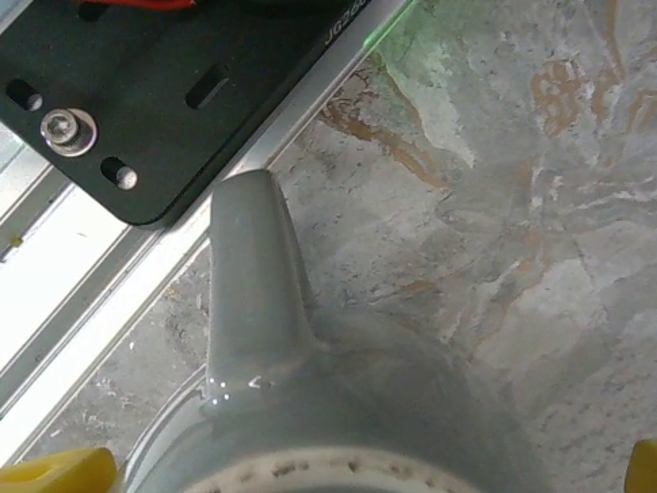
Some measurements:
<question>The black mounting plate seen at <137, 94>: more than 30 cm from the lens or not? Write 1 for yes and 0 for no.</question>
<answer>0</answer>
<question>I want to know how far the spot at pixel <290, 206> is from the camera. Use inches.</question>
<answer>6.2 in.</answer>
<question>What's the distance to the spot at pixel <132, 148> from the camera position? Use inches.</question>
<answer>6.0 in.</answer>
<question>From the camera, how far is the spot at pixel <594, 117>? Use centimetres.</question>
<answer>15.9 cm.</answer>
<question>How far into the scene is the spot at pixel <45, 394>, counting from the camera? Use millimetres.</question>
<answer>154 mm.</answer>
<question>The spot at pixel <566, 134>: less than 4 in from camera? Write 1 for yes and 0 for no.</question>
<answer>0</answer>
